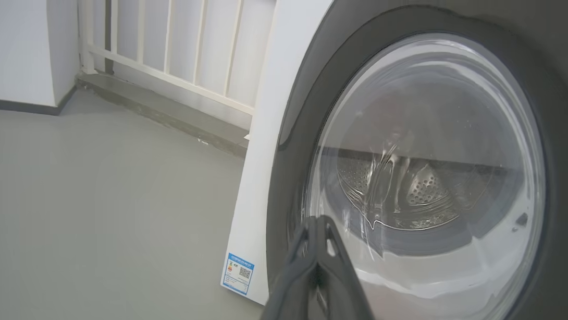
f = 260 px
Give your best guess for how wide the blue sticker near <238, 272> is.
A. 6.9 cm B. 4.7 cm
A. 6.9 cm
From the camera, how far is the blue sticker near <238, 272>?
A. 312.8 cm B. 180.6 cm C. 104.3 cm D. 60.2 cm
D. 60.2 cm
